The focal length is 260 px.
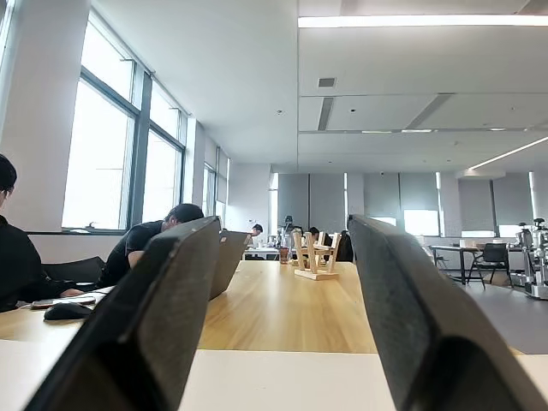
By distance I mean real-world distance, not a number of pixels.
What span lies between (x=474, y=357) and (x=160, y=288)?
0.068 m

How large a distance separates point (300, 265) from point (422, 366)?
1.177 meters

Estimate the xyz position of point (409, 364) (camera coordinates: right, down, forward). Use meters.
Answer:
(0.032, 0.036, 0.064)

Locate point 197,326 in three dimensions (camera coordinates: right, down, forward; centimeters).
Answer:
(-2.5, 3.4, 8.0)

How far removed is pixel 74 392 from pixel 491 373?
7.6cm

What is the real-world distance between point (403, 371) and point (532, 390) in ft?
0.093

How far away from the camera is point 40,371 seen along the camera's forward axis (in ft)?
1.174

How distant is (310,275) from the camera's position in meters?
1.109

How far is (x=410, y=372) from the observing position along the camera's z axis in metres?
0.064

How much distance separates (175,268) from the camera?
6.7cm

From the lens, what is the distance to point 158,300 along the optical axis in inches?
2.43

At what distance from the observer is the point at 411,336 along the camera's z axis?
6.3 centimetres

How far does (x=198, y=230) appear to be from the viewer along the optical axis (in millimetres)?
78

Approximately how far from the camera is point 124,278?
6.3 cm

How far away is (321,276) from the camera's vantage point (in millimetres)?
1080

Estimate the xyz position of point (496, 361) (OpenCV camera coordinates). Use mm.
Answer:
(40, 27, 47)
